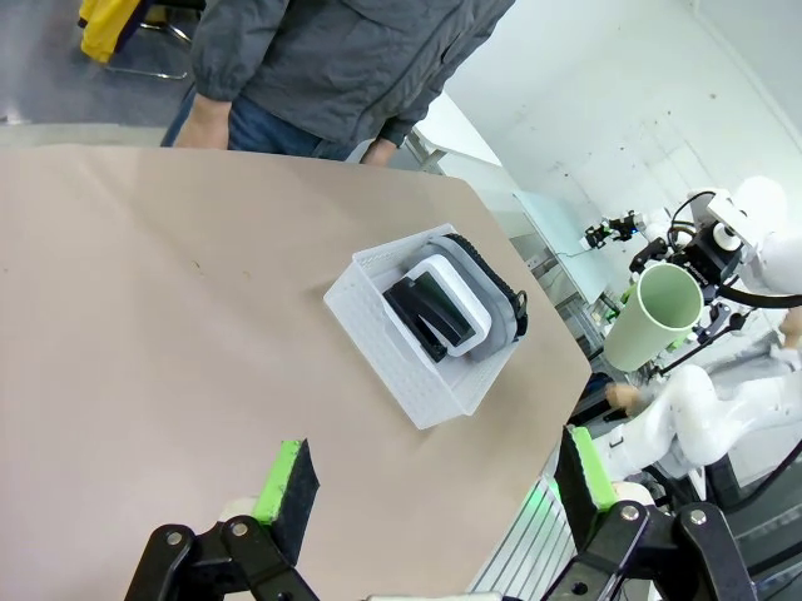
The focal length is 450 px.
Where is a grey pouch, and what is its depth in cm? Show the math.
Pixel: (505, 306)
Opposite edges: (435, 238), (509, 343)
Apparent span = √((509 - 435)² + (343 - 238)²) = 128 px
True span ≈ 18.3 cm
Distance = focal length · true span / apparent span = 450 · 18.3 / 128 = 64.3 cm
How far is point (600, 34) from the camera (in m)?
2.890
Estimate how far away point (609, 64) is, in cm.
301.4
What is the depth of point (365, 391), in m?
0.487
